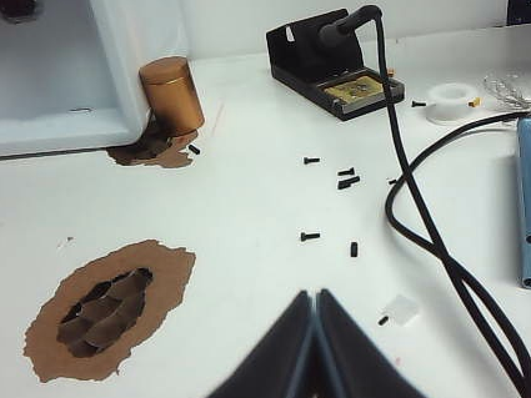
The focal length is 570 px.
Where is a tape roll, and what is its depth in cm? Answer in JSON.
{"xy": [447, 100], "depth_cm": 53.4}
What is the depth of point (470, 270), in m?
0.362
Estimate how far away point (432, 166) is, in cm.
47.0
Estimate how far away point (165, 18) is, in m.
0.654
